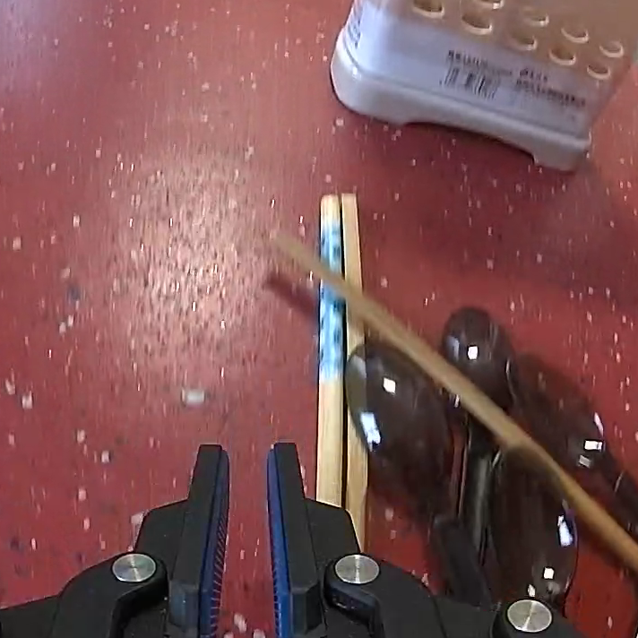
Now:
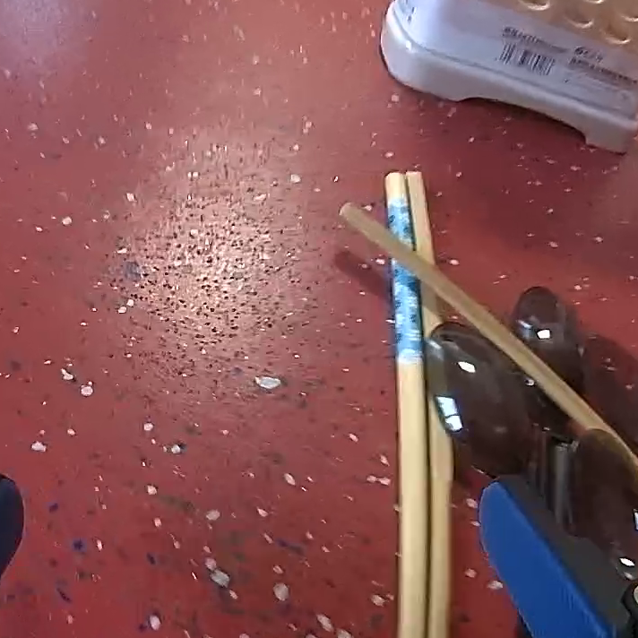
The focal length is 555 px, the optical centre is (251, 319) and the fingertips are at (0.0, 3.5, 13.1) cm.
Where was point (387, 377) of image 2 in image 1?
[308, 392]
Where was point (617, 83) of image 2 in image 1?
[564, 103]
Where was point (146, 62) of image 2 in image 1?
[101, 89]
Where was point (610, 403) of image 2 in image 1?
[540, 419]
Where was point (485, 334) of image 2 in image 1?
[407, 353]
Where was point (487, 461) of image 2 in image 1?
[404, 474]
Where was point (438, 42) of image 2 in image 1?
[383, 67]
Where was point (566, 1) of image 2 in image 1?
[510, 24]
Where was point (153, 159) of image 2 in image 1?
[100, 184]
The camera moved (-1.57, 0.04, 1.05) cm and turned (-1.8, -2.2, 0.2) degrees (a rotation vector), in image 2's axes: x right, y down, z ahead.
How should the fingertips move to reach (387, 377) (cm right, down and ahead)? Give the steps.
In image 1: (308, 392)
Lens distortion: small
Without the rotation = (308, 392) rotated by (1.8, 2.2, -0.2) degrees = (330, 374)
Parallax in x = 330 - 387 = -57 px
Pixels from centre = 330 - 251 = 79 px
Depth = (focal length · move right - pixels from centre · move ahead) / parallax = (555 · (-1.57) - 79 · 1.05) / (-57) = (-871.35 - 82.95) / (-57) = -954.3 / (-57) = 16.7 cm
Right of the camera = (x - centre x) · depth / focal length = (387 - 251) · 16.7 / 555 = 4.1 cm
Down from the camera = (y - centre y) · depth / focal length = (377 - 319) · 16.7 / 555 = 1.7 cm
Offset = (right, down, depth) - fingertips = (4.1, 1.7, 16.7) - (0.0, 3.5, 13.1) = (4.1, -1.8, 3.6) cm
Would closing now pinch that exact spot? no
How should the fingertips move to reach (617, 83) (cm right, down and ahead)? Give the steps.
In image 1: (564, 103)
Lens distortion: too large to triangulate
Depth ≈ 21.9 cm
Right of the camera ≈ 18.8 cm
Down from the camera ≈ -12.1 cm
Offset = (right, down, depth) - fingertips = (18.8, -12.1, 21.9) - (0.0, 3.5, 13.1) = (18.8, -15.6, 8.8) cm
Would closing now pinch that exact spot? no
